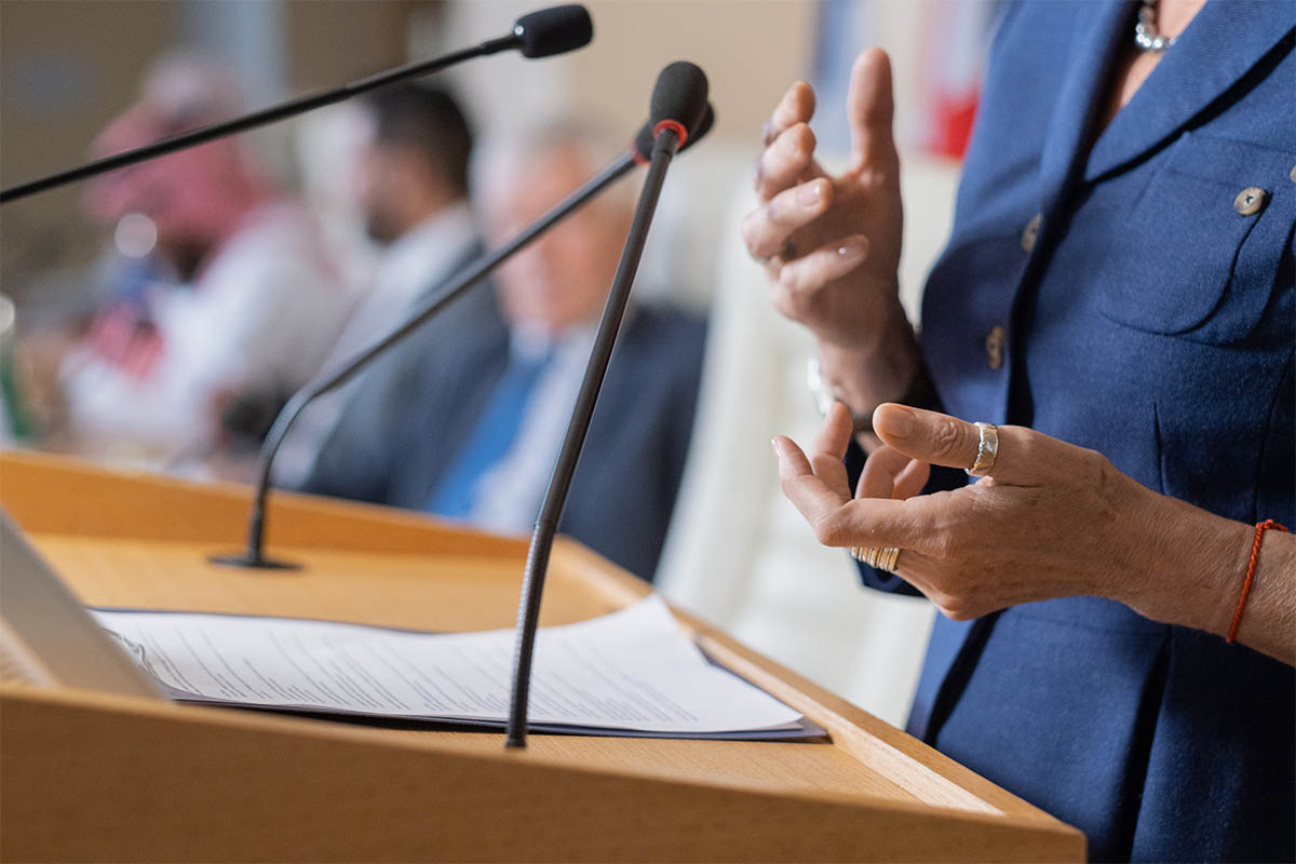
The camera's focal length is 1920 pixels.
Along the camera's viewing axis, the red string bracelet @ column 1250, row 576 is 878 millimetres out.
The scene depth at the stack of paper is 914 millimetres.
The range from the camera to the point at column 1268, row 103 is 956 millimetres.
The scene depth at the point at column 1122, row 428 is 971 millimetres.
The 3D distance between the red string bracelet @ column 1250, row 576 and the stack of paper @ column 461, row 674 comes to 369 millimetres.
